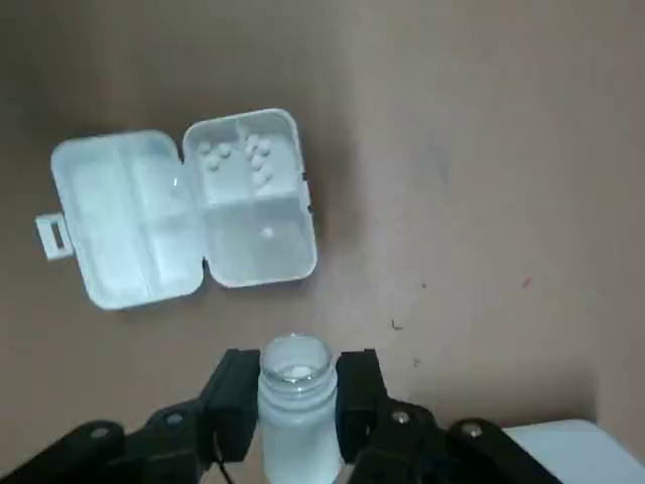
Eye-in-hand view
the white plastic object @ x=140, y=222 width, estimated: 10.7 centimetres.
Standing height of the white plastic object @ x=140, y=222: 3.5 centimetres.
